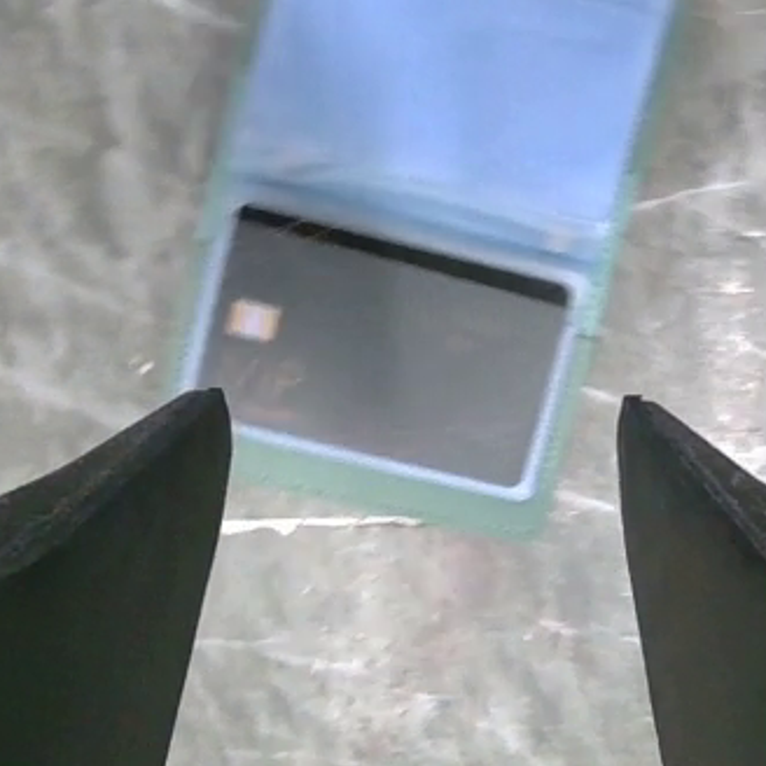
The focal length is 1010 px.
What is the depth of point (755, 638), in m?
0.078
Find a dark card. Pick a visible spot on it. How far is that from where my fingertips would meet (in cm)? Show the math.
Where the fingertips would meet: at (420, 419), depth ~ 14.9 cm
Dark card: at (379, 342), depth ~ 25.6 cm
Forward = object depth - fingertip depth = 25.6 - 14.9 = 10.7 cm
Right of the fingertips ~ -1.5 cm
Down from the fingertips ~ -0.7 cm
Distance = sqrt(forward**2 + right**2 + down**2) = sqrt(10.7**2 + (-1.5)**2 + (-0.7)**2) = 10.8 cm
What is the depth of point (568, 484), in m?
0.272
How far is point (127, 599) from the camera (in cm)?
10.3
